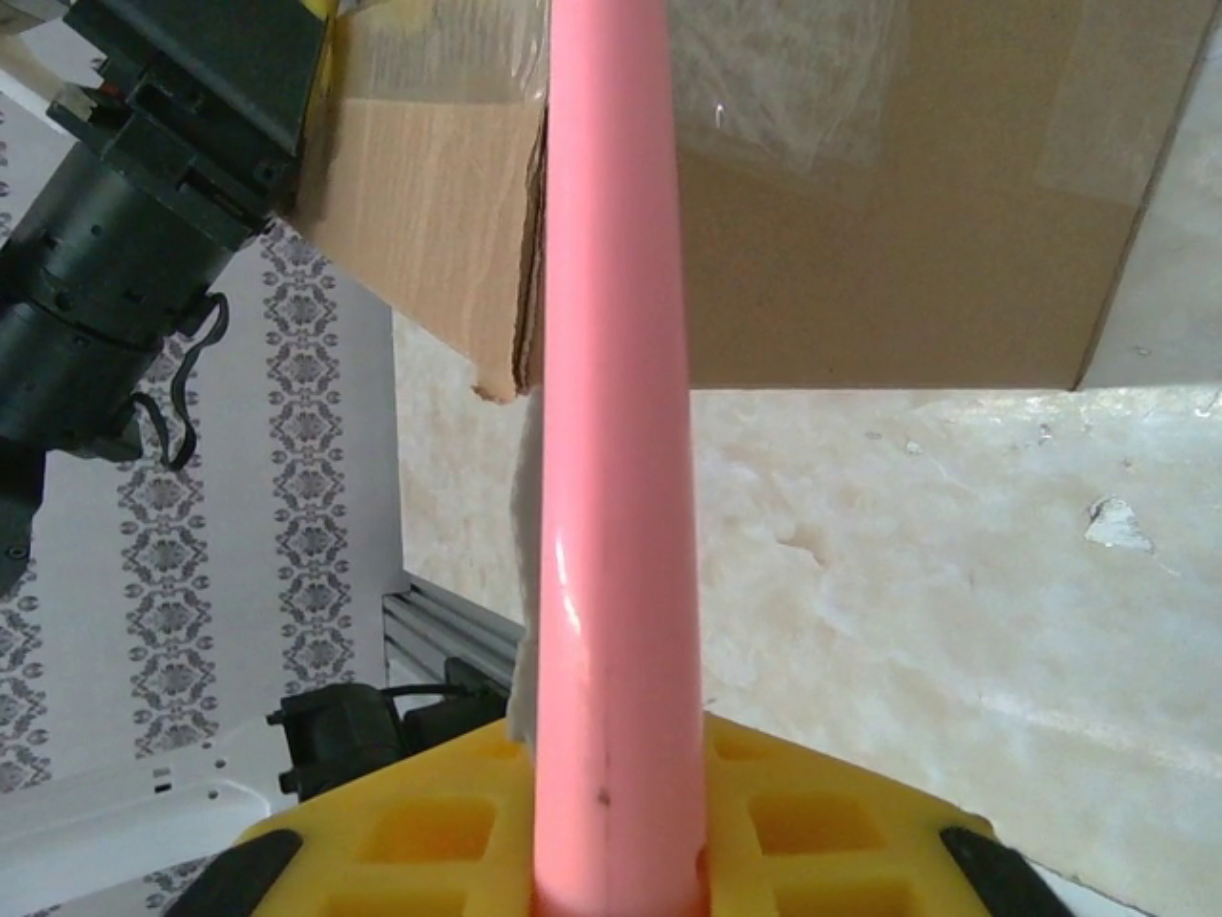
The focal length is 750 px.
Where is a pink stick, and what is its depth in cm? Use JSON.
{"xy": [621, 749], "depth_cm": 5.5}
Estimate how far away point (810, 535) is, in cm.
28.6
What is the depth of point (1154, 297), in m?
0.184
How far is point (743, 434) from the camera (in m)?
0.315
